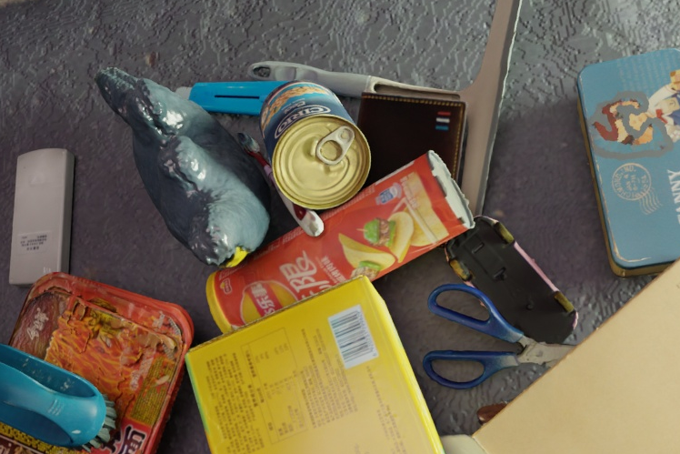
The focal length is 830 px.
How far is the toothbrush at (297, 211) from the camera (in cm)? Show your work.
Opposite edges: (237, 135), (321, 234)
Actual span across the line of sight ≈ 10.9 cm
Span in the image = √((321 - 237)² + (234 - 135)²) = 130 px
Depth = focal length × actual span / span in the image = 830 × 10.9 / 130 = 69.6 cm
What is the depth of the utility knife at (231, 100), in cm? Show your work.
Opposite edges: (177, 91), (272, 91)
Actual span across the line of sight ≈ 8.7 cm
Span in the image = 272 - 177 = 95 px
Depth = focal length × actual span / span in the image = 830 × 8.7 / 95 = 76.0 cm
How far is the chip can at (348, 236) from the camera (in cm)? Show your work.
Opposite edges: (215, 322), (458, 185)
Actual span across the line of sight ≈ 22.5 cm
Span in the image = √((458 - 215)² + (322 - 185)²) = 279 px
Depth = focal length × actual span / span in the image = 830 × 22.5 / 279 = 66.9 cm
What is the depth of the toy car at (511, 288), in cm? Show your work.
Opposite edges: (464, 233), (564, 343)
Actual span across the line of sight ≈ 11.8 cm
Span in the image = √((564 - 464)² + (343 - 233)²) = 149 px
Depth = focal length × actual span / span in the image = 830 × 11.8 / 149 = 65.7 cm
